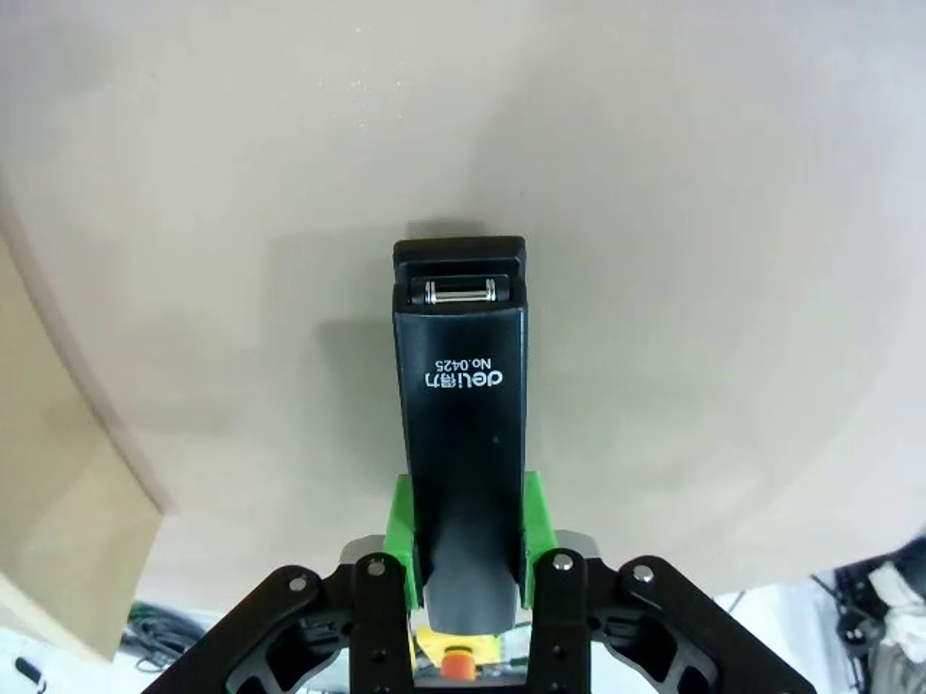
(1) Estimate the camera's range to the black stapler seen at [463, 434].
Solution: around 11.5 cm
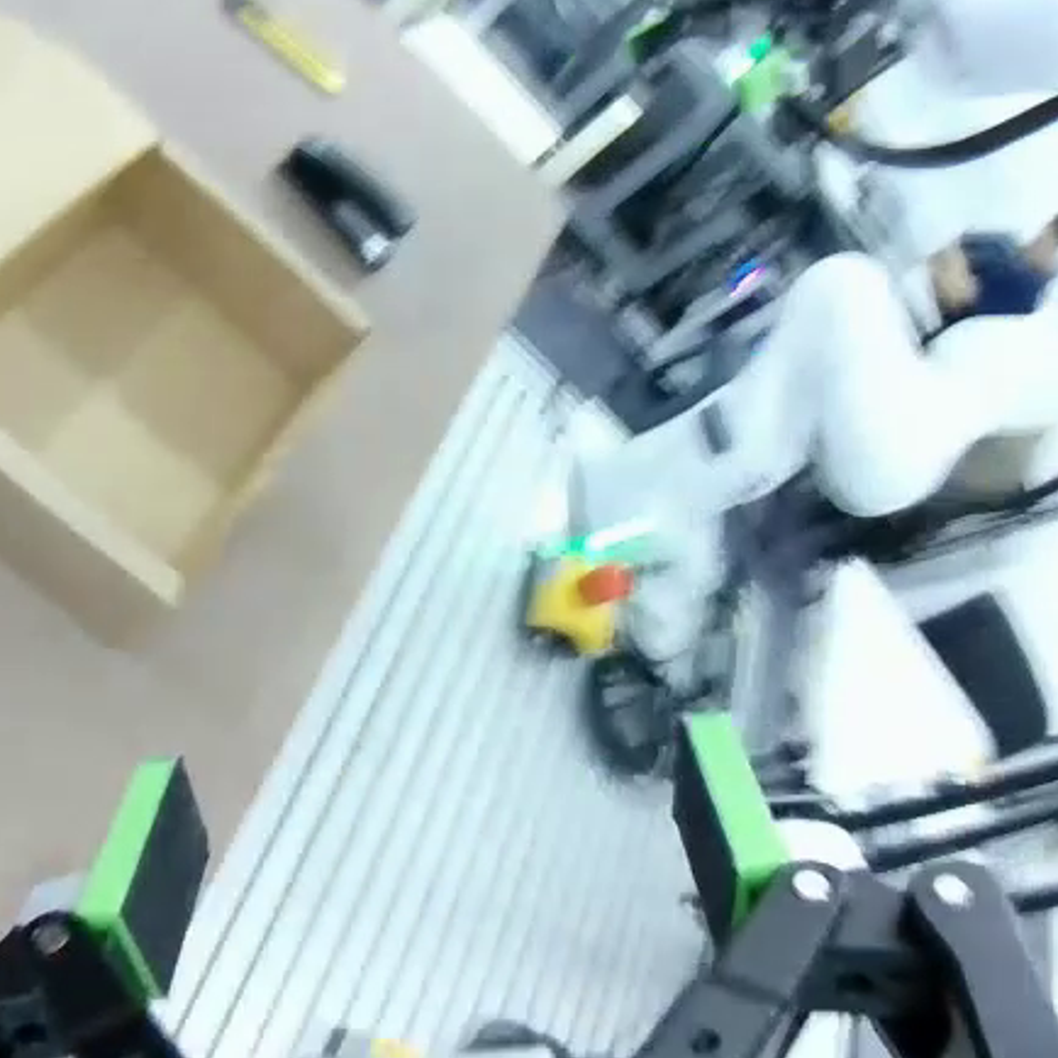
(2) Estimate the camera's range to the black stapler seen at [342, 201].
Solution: around 67.7 cm
